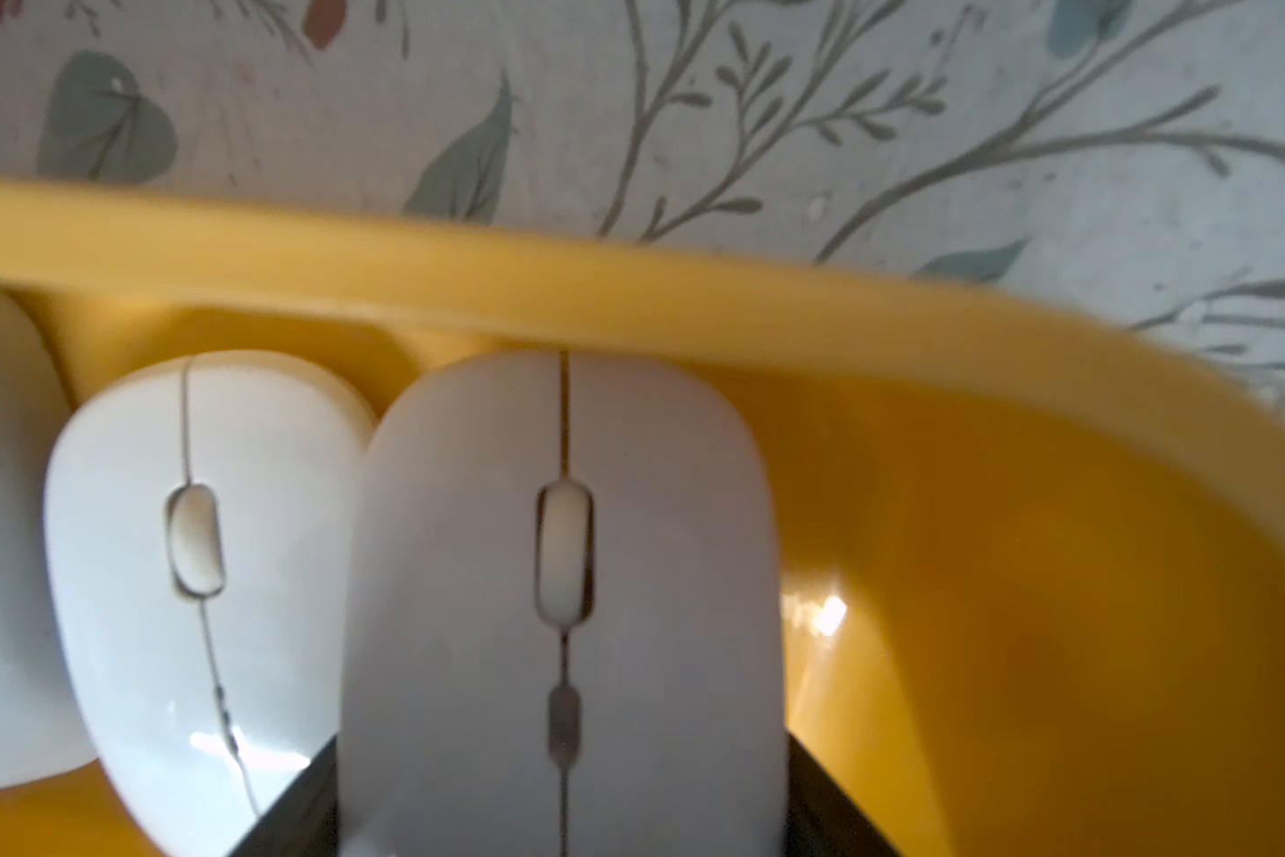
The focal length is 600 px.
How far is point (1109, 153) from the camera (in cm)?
9.1
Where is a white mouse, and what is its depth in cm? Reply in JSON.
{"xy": [205, 464], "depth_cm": 9.2}
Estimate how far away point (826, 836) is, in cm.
7.0
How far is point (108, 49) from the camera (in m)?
0.10
